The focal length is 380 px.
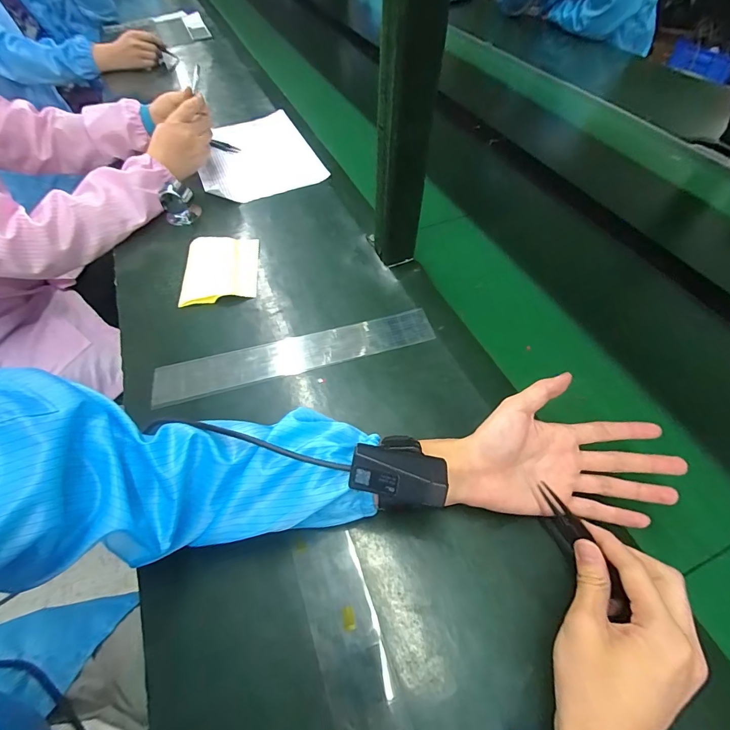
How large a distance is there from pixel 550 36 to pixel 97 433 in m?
1.740

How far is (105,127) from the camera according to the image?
27.32 inches

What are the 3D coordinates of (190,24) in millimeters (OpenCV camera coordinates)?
(-607, -1182, 1318)

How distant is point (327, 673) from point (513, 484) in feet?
0.645

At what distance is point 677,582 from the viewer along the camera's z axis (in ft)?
0.837

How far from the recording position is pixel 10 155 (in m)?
0.710

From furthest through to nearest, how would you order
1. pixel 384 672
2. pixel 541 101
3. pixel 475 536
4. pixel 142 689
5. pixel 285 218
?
pixel 541 101 → pixel 285 218 → pixel 142 689 → pixel 475 536 → pixel 384 672

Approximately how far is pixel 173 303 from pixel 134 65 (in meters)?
1.039

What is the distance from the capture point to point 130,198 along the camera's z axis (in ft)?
1.892

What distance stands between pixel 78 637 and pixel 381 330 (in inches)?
17.99

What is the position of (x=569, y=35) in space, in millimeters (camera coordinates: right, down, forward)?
(687, -1106, 1273)

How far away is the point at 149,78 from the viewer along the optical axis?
3.600ft

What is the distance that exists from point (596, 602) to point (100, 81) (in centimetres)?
159.6

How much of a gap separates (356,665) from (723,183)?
101.1 cm

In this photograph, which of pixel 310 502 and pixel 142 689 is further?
pixel 142 689

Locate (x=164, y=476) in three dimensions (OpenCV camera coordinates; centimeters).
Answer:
(-14.1, 7.8, 26.7)

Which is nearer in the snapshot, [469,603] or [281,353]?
[469,603]

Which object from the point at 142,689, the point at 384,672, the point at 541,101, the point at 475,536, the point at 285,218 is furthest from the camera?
the point at 541,101

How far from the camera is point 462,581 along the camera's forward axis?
0.995ft

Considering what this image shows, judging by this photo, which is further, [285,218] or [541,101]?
[541,101]

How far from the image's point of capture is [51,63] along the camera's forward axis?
1.036 metres

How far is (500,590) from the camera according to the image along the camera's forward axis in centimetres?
29.7

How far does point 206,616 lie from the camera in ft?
0.982
